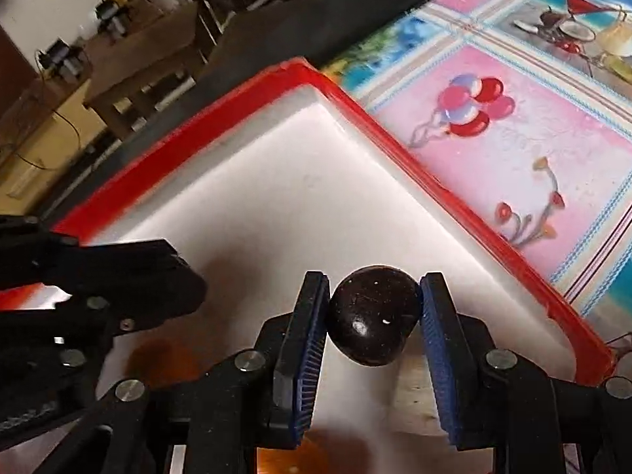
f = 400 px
So in this shot, is the dark fruit at (376, 308) right or left of the red-rimmed white tray at (281, 183)?
right
The red-rimmed white tray at (281, 183) doesn't move, so does the dark fruit at (376, 308) have to travel farther from the camera or closer to the camera to get to it?
farther
Assuming the dark fruit at (376, 308) stays put, should the red-rimmed white tray at (281, 183) be carried down or up in the picture to reach it?
down
Does the dark fruit at (376, 308) exceed the width that fits between gripper fingers opened to 13 millimeters? Reply YES or NO.
YES
